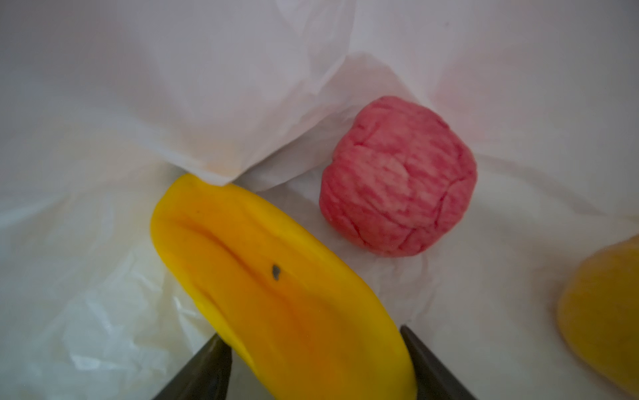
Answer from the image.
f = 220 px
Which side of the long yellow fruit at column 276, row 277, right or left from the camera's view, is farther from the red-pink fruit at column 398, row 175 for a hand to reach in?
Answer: left
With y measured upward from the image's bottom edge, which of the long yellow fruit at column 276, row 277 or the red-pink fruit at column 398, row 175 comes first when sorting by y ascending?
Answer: the long yellow fruit
